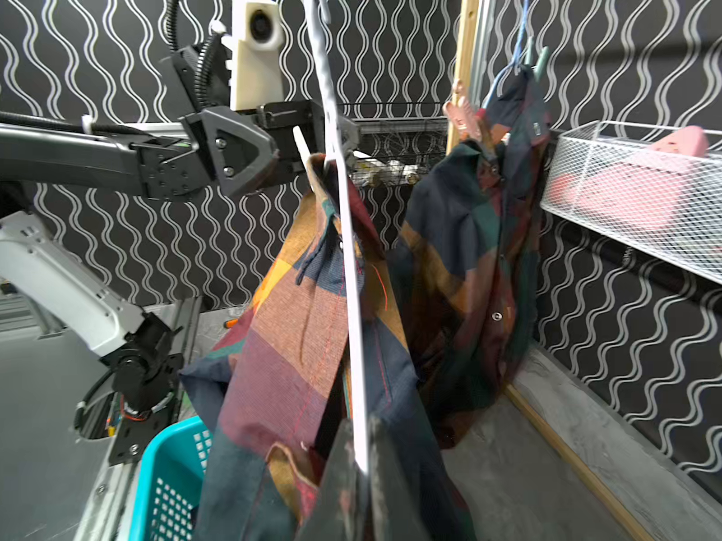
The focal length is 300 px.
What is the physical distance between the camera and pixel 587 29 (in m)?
0.505

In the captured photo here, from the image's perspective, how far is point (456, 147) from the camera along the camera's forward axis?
0.344 meters

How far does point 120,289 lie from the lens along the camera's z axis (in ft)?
2.411

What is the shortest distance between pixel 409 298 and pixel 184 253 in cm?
59.4

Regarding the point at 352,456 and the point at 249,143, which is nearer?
the point at 352,456

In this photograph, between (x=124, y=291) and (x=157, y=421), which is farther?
(x=124, y=291)

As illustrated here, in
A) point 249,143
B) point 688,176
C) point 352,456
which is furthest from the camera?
point 688,176

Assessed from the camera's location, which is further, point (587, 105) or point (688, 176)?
point (587, 105)

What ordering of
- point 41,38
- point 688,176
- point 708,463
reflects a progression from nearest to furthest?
point 688,176 < point 708,463 < point 41,38

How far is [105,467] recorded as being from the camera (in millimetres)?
451

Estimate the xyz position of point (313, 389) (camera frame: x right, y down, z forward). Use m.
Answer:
(-0.030, 0.070, 0.192)

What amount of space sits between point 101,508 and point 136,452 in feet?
0.210

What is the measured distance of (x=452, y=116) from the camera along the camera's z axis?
13.89 inches

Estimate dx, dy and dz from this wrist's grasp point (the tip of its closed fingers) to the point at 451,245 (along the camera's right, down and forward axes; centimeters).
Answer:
(10.8, -7.8, 27.5)

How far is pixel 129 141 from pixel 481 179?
0.404 metres

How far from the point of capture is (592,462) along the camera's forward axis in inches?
17.82

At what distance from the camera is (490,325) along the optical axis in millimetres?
448

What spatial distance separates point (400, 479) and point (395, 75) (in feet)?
2.599

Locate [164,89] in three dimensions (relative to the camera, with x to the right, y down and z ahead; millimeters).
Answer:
(-377, -326, 586)

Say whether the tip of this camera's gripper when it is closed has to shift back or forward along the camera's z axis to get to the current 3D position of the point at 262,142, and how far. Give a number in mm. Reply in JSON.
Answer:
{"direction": "forward", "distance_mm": 148}

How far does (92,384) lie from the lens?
57.4 centimetres

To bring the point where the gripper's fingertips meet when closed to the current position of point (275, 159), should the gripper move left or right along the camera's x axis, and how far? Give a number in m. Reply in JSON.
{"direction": "left", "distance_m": 0.073}

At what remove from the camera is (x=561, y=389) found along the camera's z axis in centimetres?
56.3

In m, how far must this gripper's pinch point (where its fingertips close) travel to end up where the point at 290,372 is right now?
0.121

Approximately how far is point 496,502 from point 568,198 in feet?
1.364

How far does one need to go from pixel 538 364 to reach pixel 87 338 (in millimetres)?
771

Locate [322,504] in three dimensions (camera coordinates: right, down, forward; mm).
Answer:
(-8, 43, 61)
